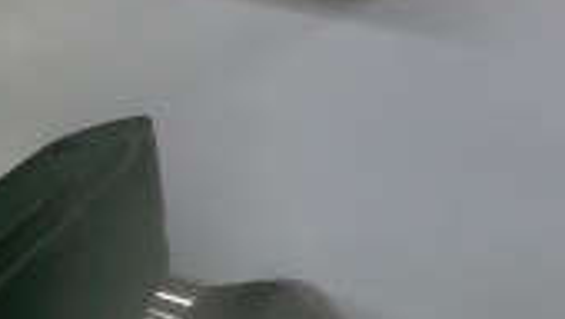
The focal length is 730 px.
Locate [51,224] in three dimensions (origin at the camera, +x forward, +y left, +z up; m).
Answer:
(0.074, 0.021, -0.006)

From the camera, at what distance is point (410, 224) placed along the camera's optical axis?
220 millimetres

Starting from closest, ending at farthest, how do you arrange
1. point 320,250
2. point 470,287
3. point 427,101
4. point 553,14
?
point 470,287 → point 320,250 → point 427,101 → point 553,14

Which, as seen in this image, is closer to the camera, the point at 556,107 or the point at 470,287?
the point at 470,287

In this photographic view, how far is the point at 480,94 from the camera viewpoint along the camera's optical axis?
0.856 ft

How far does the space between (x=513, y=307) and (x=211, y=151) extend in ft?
0.399

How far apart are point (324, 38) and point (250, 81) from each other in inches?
1.55

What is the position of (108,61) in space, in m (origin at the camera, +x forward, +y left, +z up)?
(0.322, 0.070, 0.042)

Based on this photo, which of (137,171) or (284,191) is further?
(284,191)

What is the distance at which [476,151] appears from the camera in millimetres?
239

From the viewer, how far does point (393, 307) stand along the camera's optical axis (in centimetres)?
19.9

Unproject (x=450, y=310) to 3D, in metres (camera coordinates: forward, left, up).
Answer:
(0.194, -0.045, -0.041)

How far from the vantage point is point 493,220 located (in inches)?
8.41

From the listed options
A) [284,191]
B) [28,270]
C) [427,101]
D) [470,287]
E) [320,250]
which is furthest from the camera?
[427,101]

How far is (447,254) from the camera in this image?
208 millimetres

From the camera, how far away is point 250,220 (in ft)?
0.770

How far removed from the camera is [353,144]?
0.832 ft

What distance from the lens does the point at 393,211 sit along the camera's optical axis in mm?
225

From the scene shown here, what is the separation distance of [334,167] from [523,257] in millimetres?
72

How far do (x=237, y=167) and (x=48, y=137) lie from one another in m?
0.077

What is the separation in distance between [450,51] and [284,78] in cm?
6.7

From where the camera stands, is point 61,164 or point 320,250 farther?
point 320,250
